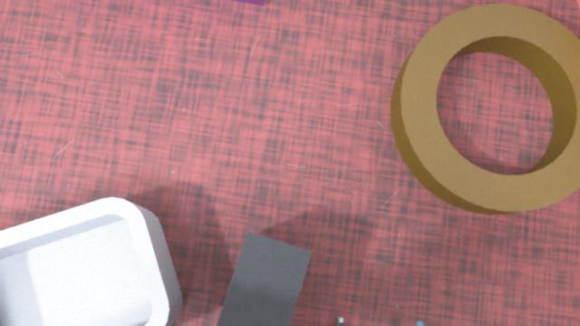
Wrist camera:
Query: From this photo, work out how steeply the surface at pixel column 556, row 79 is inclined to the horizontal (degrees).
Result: 90
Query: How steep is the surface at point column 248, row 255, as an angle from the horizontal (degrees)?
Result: 0
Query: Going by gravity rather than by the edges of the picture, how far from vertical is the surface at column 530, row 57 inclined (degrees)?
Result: 0
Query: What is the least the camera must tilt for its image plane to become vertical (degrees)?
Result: 80
